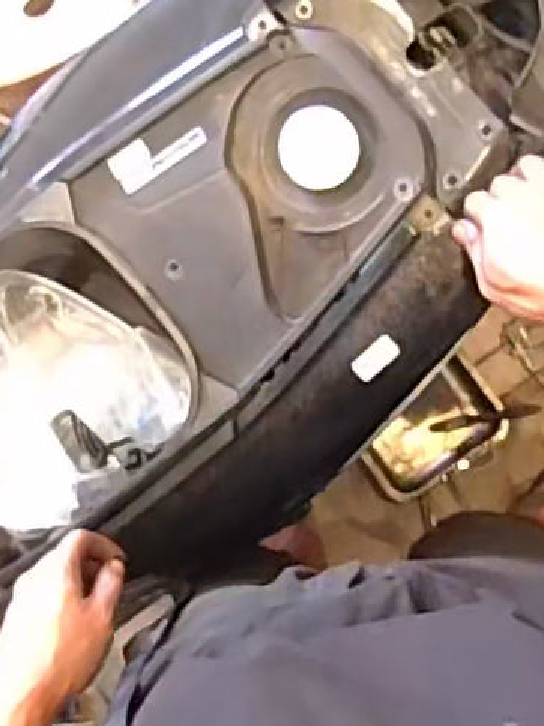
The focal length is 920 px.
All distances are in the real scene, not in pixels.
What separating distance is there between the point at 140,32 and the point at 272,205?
0.176 meters

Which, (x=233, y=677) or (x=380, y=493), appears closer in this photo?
(x=233, y=677)

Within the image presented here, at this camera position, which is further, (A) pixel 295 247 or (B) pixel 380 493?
(B) pixel 380 493

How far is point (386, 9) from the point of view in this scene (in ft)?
2.186

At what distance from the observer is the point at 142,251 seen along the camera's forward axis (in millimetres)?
689

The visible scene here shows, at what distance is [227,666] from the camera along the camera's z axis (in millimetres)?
402

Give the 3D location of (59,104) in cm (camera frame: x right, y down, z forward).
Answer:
(-17.1, -20.8, 72.8)

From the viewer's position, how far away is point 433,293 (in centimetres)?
66.4

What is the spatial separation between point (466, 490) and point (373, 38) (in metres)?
0.935

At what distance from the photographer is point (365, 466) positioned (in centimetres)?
145.7

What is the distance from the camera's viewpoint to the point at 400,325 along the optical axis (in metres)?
0.671

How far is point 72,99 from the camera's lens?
28.50 inches

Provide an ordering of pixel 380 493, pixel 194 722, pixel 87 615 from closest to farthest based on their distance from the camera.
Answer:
pixel 194 722
pixel 87 615
pixel 380 493

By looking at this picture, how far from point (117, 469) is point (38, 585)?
0.181 m

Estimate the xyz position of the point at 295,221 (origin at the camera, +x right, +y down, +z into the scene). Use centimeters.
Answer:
(1.7, -10.4, 66.8)

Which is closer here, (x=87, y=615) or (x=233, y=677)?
(x=233, y=677)

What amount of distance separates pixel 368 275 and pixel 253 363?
110 millimetres

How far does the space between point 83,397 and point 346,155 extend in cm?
30.8

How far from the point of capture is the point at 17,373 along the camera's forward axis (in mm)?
737

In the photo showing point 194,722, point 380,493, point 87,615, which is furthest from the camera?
point 380,493

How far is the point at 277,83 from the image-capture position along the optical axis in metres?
0.654

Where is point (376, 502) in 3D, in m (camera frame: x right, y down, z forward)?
(0.163, 0.216, 1.462)

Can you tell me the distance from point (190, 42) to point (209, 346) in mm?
226
